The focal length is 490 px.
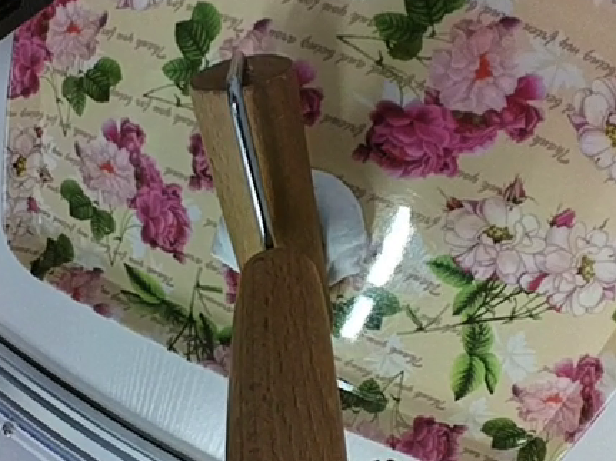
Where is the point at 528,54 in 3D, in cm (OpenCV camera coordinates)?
(6.9, -5.5, 13.8)

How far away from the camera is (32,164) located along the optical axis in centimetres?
20.4

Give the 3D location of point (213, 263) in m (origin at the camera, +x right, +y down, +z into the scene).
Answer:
(-0.038, 0.013, 0.196)

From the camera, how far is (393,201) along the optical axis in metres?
0.167

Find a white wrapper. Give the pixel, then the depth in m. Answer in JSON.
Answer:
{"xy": [343, 226], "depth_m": 0.168}

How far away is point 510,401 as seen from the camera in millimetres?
186

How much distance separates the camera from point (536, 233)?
0.516ft

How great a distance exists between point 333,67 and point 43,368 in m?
0.253

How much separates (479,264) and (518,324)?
0.030 meters

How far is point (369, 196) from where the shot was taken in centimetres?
16.8

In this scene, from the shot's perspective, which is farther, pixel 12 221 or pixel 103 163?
pixel 12 221

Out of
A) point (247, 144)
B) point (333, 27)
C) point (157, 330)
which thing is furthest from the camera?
point (157, 330)

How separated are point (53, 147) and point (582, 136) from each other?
0.210 meters

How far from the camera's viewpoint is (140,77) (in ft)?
0.569

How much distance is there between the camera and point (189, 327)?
215 millimetres

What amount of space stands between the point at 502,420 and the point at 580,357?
4.5cm

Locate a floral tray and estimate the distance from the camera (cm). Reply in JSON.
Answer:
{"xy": [602, 104], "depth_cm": 13.7}

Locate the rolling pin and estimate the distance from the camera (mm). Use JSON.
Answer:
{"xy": [260, 163], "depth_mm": 127}

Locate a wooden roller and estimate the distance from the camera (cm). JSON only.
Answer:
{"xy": [276, 377], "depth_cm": 9.4}

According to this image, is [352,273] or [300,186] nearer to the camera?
[300,186]

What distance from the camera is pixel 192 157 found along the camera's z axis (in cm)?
18.0
